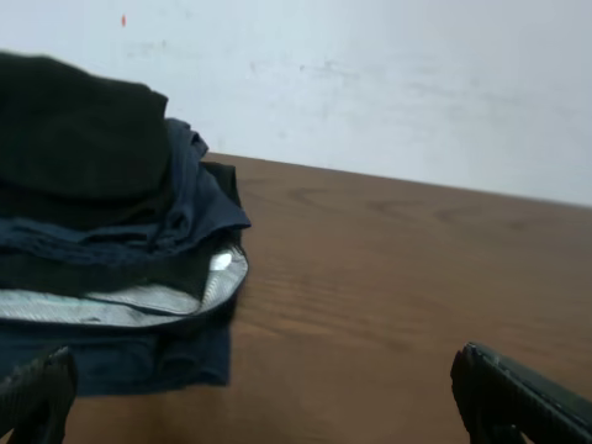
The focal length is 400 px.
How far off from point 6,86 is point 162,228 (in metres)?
0.16

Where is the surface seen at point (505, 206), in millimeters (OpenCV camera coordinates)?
(309, -23, 614)

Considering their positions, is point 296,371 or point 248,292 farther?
point 248,292

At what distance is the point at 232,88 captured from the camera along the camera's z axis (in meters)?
0.56

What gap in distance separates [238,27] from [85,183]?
0.34 m

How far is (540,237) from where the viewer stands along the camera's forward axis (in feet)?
1.79

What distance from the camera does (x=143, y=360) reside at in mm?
247

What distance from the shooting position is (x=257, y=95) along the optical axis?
56.7 centimetres

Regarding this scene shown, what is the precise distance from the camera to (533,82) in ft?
1.86

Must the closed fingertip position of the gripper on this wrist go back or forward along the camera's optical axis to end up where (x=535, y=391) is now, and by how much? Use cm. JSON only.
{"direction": "back", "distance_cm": 2.0}

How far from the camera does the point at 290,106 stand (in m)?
0.57

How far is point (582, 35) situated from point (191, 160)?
1.750ft

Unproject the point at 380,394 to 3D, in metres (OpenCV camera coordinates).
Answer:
(0.060, 0.124, 0.291)

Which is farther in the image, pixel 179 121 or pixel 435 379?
pixel 179 121

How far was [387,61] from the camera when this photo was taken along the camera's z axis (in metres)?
0.55

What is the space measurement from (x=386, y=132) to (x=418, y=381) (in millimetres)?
386

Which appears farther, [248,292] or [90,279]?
[248,292]

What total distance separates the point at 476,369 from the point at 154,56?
0.56m

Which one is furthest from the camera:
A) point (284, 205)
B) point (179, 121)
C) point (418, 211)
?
point (418, 211)

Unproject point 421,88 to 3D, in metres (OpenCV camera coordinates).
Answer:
(0.172, -0.185, 0.567)

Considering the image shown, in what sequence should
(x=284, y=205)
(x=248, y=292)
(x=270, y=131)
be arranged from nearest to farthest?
(x=248, y=292) < (x=284, y=205) < (x=270, y=131)

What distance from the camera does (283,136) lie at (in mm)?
598

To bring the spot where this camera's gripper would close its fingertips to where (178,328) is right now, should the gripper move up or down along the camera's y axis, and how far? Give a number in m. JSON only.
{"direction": "down", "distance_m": 0.035}

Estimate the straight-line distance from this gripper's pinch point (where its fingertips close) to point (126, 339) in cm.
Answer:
17.9

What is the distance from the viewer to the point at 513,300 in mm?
419

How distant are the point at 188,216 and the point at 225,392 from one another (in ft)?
0.41

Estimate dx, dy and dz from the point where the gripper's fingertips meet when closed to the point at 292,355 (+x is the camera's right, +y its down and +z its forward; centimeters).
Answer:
(0.5, 6.8, 21.1)
